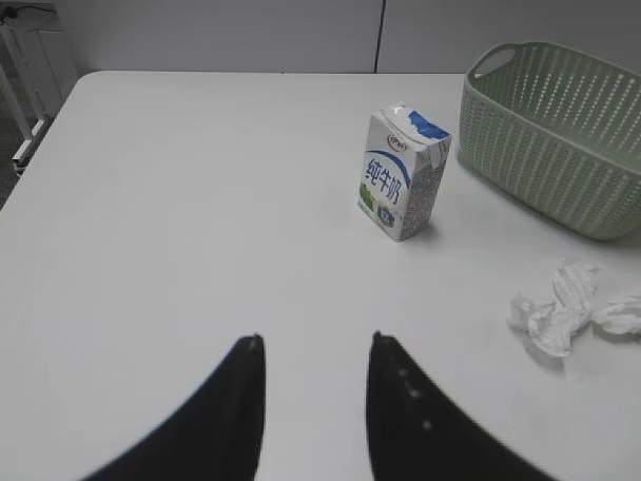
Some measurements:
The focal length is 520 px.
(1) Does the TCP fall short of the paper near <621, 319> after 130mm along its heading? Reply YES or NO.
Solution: YES.
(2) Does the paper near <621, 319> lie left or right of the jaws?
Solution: right
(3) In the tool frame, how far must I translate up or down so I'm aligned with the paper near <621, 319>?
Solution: Down 136mm.
